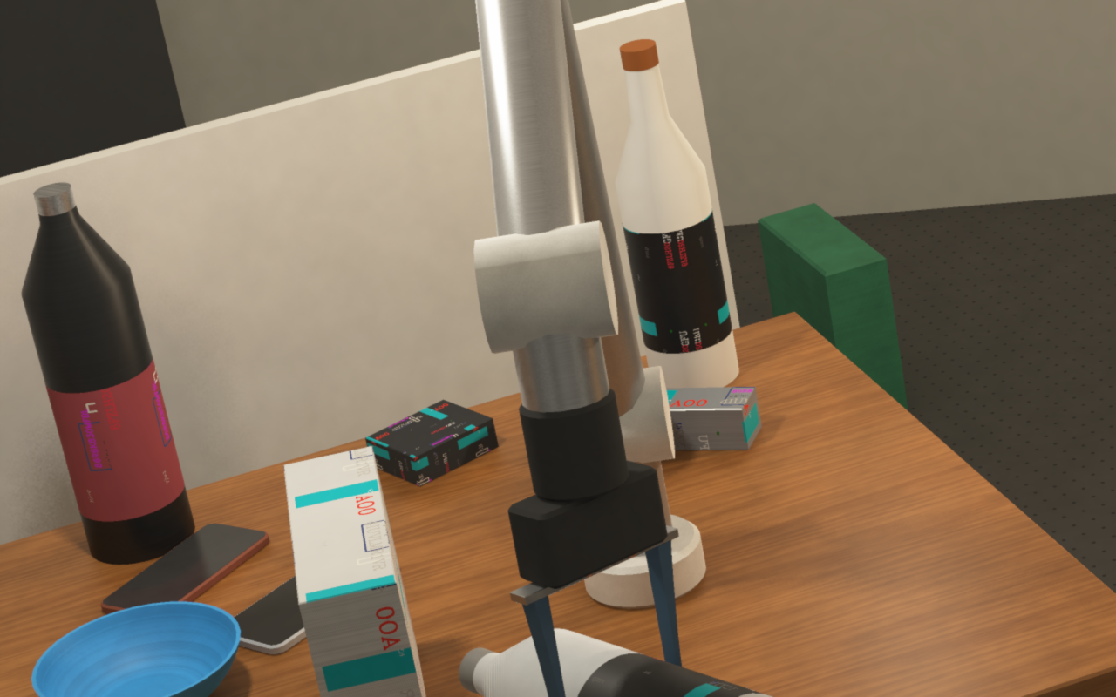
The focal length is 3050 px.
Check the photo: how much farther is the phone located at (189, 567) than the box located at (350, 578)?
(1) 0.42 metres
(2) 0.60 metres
(1) 0.42 metres
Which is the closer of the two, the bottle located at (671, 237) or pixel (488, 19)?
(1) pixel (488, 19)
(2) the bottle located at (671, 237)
(1) pixel (488, 19)
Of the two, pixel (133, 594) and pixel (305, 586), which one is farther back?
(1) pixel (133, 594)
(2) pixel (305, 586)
(1) pixel (133, 594)
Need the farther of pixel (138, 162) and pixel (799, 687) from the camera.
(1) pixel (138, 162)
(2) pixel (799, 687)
(1) pixel (138, 162)
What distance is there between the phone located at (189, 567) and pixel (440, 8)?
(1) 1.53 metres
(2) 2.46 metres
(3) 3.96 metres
(2) 2.46 metres
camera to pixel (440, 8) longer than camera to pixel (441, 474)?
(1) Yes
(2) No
(1) Yes
